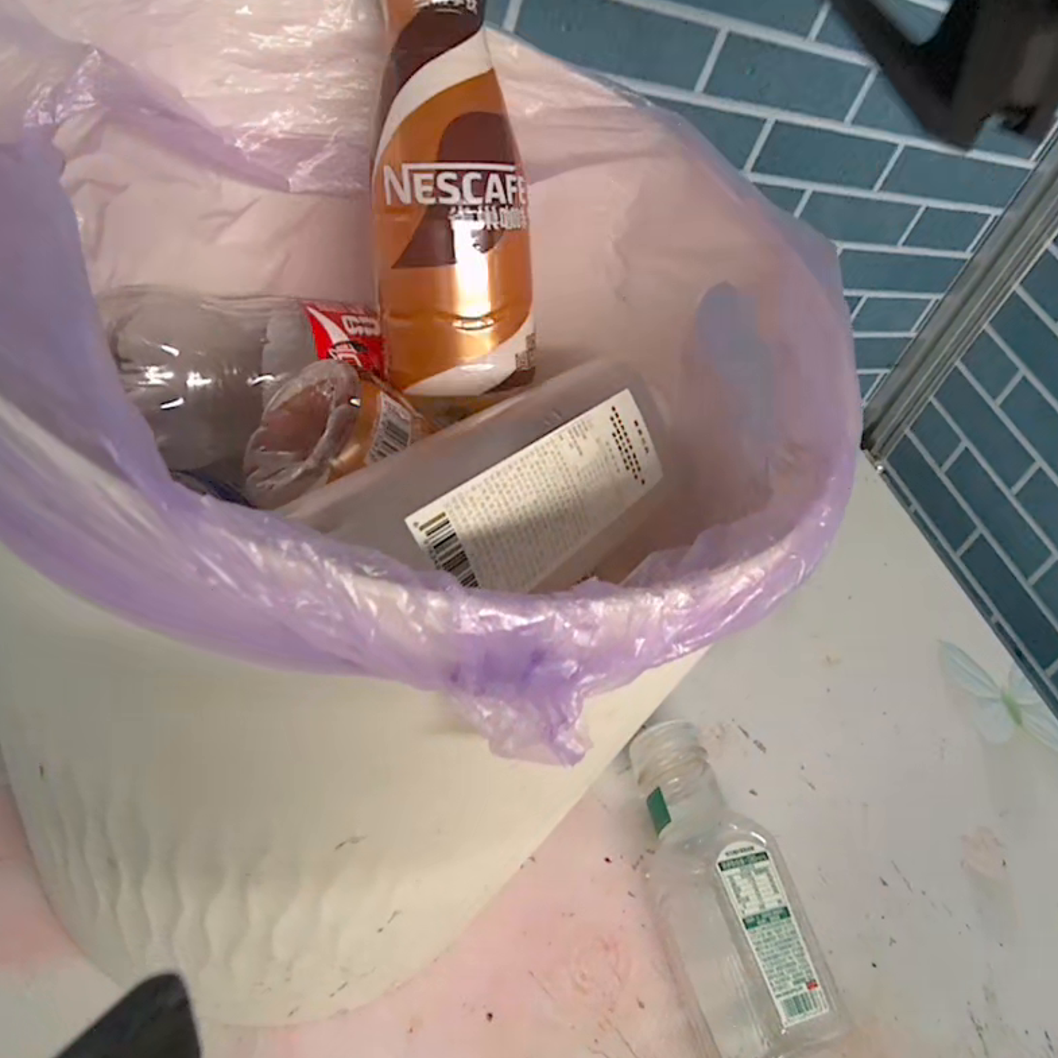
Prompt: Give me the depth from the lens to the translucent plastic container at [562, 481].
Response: 11.1 in

